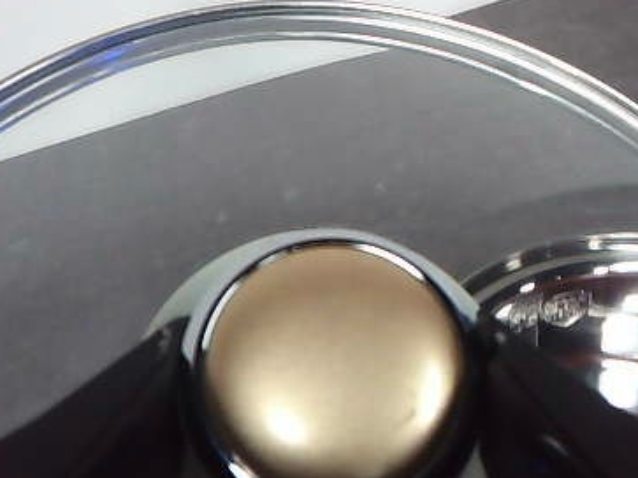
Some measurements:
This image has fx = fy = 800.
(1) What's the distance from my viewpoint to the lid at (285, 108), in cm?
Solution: Somewhere near 82.4 cm.
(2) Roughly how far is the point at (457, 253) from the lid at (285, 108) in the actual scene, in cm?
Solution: That's roughly 28.1 cm.
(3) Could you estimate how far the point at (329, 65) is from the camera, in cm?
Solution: Estimated at 86.6 cm.
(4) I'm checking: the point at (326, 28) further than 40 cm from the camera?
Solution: no
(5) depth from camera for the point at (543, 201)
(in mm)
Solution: I'd estimate 655 mm.
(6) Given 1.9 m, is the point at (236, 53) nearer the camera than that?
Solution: yes
